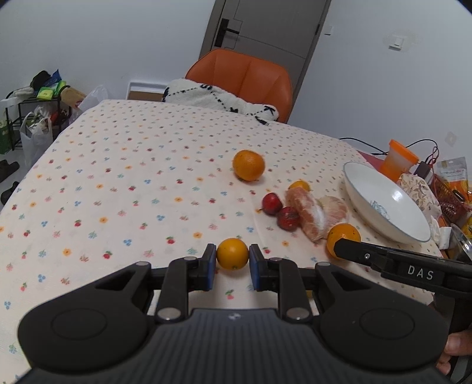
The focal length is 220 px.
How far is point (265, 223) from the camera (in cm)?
23.3
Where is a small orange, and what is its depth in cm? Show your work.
Location: (232, 254)
Edge pixels: (232, 238), (232, 270)
Span in the image = 270 − 238 = 32 px
Physical span ≈ 2.3 cm
Distance from the camera = focal length × physical span ÷ span in the image = 220 × 2.3 ÷ 32 = 15.8 cm
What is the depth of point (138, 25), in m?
1.088
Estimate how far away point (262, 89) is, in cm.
88.0
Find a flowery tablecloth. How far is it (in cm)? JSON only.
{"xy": [118, 177], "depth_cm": 22.2}
